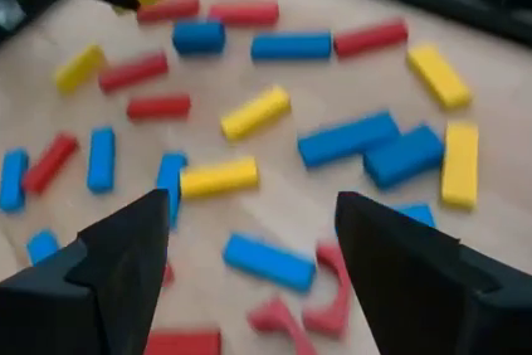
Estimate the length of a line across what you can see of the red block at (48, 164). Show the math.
Real size ≈ 7.6 cm
Endpoints: (27, 190), (71, 136)
Size in the image = √((71 − 27)² + (190 − 136)²) = 70 px
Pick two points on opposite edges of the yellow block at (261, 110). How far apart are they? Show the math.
Real size ≈ 7.8 cm
Endpoints: (224, 134), (287, 94)
Size in the image = √((287 − 224)² + (134 − 94)²) = 75 px
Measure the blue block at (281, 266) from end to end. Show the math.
Real size ≈ 7.6 cm
Endpoints: (226, 246), (313, 278)
Size in the image = √((313 − 226)² + (278 − 246)²) = 93 px
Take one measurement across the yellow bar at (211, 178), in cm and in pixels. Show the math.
Real size ≈ 7.7 cm
Endpoints: (180, 185), (257, 170)
Size in the image = √((257 − 180)² + (185 − 170)²) = 78 px
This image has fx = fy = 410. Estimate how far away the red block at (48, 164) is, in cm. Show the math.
Distance = focal length × real size / size in the image = 410 × 7.6 / 70 = 44.5 cm
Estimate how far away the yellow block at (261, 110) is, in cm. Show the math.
Distance = focal length × real size / size in the image = 410 × 7.8 / 75 = 42.6 cm
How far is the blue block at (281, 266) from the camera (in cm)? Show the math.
Distance = focal length × real size / size in the image = 410 × 7.6 / 93 = 33.5 cm
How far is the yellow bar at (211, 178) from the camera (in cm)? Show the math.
Distance = focal length × real size / size in the image = 410 × 7.7 / 78 = 40.5 cm
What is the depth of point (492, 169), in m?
0.347
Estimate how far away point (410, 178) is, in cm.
35.5
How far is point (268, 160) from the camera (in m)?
0.410
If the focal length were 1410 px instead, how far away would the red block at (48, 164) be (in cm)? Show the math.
Distance = focal length × real size / size in the image = 1410 × 7.6 / 70 = 153.1 cm
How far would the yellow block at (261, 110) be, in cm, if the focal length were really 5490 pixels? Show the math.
Distance = focal length × real size / size in the image = 5490 × 7.8 / 75 = 571.0 cm
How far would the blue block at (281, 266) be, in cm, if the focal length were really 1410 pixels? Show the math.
Distance = focal length × real size / size in the image = 1410 × 7.6 / 93 = 115.2 cm
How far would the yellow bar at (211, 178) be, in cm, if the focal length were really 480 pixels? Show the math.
Distance = focal length × real size / size in the image = 480 × 7.7 / 78 = 47.4 cm
